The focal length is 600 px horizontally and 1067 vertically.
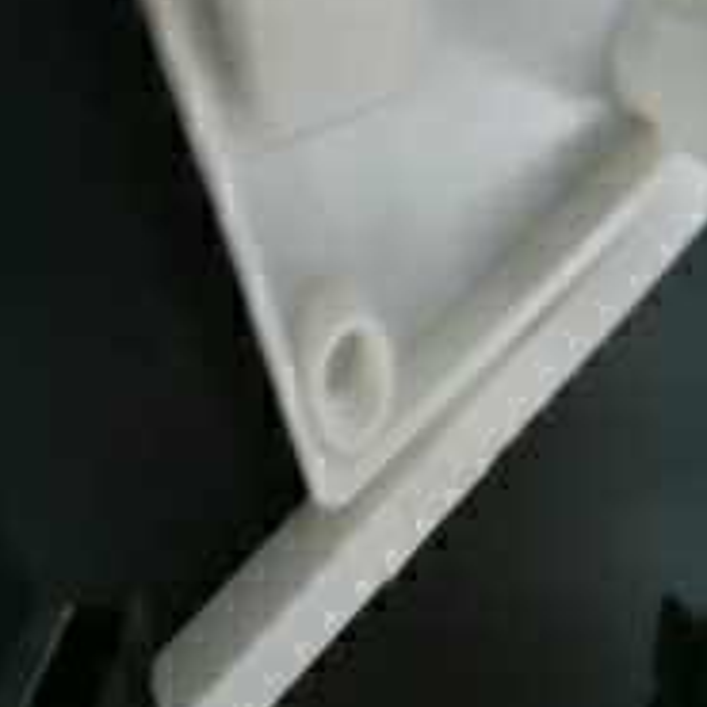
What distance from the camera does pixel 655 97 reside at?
25.2 centimetres

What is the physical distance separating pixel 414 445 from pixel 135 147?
0.408 ft

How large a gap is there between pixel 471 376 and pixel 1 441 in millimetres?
175

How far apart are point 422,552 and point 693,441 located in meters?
0.171

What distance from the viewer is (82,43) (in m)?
0.199

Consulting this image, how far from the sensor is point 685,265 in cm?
31.3

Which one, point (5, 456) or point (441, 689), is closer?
point (5, 456)

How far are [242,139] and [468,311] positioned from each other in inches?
4.08

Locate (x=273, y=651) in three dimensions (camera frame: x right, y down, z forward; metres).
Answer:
(-0.032, 0.066, 0.239)

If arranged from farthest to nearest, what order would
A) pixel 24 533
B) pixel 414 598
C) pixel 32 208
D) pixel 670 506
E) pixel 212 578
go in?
pixel 670 506, pixel 414 598, pixel 212 578, pixel 24 533, pixel 32 208

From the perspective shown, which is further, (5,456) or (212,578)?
(212,578)

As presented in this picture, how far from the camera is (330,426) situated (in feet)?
0.754

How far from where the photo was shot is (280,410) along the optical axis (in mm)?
251

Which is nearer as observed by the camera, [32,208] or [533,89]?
[32,208]

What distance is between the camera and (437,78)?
24.3 cm

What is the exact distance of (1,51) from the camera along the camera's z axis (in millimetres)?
191

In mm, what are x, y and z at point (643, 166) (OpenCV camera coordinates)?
(128, -46, 265)

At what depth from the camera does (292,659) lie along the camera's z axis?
243 mm

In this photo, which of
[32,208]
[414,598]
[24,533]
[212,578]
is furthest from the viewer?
[414,598]

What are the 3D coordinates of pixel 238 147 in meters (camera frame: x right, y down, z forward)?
(-0.042, -0.043, 0.221)

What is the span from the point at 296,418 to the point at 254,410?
3.0 cm

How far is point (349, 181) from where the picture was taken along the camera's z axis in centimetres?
23.9

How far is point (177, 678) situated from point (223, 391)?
67 millimetres
